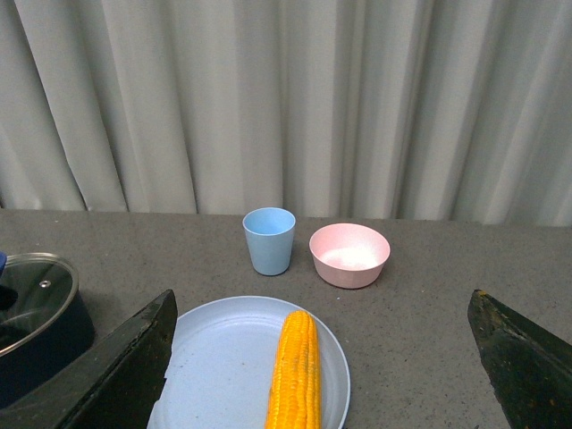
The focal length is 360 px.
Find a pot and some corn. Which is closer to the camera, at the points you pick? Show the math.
Pot: pixel (46, 326), depth ≈ 35.7 cm
Corn: pixel (295, 408), depth ≈ 31.1 cm
Compare the depths: 31.1 < 35.7
Closer to the camera: corn
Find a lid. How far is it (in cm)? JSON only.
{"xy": [38, 281], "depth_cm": 44.4}
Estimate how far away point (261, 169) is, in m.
0.663
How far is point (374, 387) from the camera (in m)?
0.385
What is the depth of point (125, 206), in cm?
74.4
